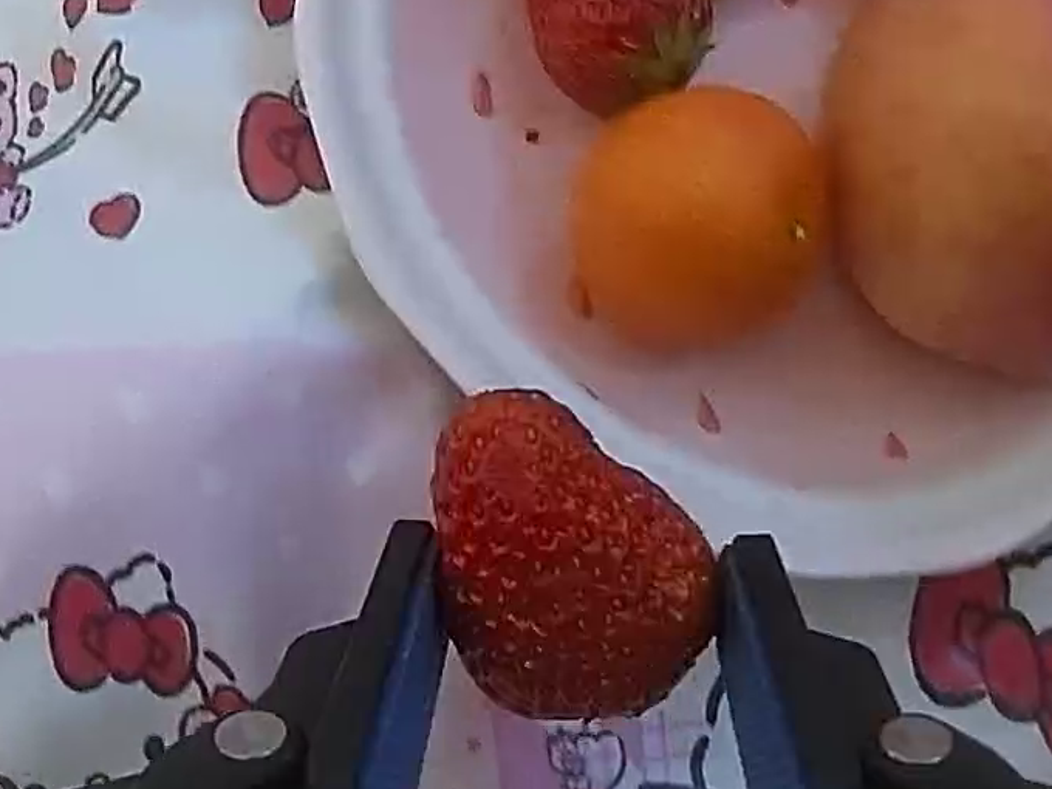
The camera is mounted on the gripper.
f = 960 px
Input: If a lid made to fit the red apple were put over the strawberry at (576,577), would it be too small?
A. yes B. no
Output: B
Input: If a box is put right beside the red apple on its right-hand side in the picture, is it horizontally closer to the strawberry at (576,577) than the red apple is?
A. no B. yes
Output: A
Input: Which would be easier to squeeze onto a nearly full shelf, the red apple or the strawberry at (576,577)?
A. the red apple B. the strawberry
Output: B
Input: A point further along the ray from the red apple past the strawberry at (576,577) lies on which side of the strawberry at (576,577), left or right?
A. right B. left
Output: B
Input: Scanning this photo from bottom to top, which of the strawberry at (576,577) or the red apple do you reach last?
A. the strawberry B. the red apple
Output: B
